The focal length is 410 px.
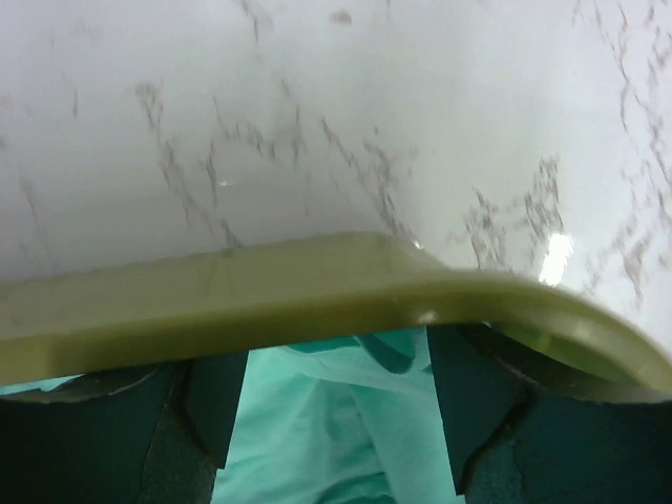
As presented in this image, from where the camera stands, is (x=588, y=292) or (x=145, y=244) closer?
(x=145, y=244)

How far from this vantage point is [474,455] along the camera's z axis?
9.7cm

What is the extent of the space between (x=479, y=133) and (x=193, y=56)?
0.166m

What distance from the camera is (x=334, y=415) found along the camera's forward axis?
27.7 cm

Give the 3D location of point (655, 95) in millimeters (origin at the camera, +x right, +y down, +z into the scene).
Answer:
(191, -97, 248)

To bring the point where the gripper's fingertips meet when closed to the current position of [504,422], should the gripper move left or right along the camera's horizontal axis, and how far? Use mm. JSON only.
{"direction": "right", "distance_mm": 33}

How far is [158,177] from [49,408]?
0.206 meters

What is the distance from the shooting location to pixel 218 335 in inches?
3.66

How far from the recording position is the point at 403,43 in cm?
22.7

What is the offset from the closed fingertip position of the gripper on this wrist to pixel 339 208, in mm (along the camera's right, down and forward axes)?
(0, -46, 97)

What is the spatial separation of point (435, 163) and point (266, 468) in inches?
9.23

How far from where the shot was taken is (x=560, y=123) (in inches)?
9.70

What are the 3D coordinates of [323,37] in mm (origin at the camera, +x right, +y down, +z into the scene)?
(-10, -118, 222)

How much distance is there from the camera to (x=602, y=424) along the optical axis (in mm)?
49

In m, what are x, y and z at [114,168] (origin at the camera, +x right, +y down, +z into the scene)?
(-0.127, -0.048, 0.228)

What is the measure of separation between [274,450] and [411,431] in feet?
0.310

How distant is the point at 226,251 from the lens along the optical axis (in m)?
0.245

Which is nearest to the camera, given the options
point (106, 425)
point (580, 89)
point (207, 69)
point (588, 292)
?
point (106, 425)

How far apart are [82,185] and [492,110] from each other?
0.239m

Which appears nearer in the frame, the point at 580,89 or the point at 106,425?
the point at 106,425

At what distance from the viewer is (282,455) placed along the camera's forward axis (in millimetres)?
283

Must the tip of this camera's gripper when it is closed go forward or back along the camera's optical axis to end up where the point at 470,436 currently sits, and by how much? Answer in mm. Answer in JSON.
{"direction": "back", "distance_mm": 50}

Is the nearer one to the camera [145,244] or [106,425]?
[106,425]

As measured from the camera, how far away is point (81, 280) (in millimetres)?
232

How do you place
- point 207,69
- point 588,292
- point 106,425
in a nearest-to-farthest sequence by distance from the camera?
point 106,425 → point 207,69 → point 588,292

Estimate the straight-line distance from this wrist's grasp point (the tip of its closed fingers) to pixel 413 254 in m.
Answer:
0.112
